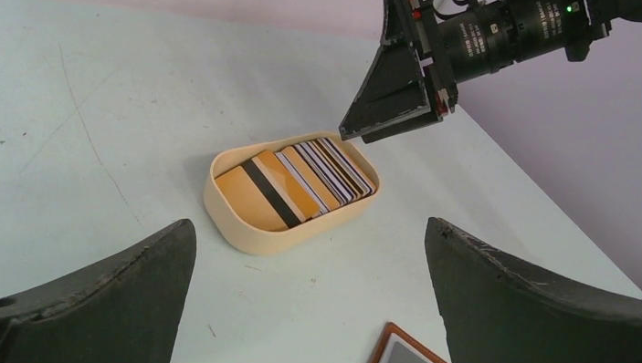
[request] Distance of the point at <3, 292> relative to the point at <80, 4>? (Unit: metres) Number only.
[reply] 0.40
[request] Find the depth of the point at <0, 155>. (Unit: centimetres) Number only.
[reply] 32
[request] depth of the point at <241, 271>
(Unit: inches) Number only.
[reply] 13
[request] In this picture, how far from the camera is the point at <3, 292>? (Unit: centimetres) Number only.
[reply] 26
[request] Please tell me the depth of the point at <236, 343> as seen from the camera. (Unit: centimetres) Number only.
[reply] 30
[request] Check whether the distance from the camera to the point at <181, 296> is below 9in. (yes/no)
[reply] Yes
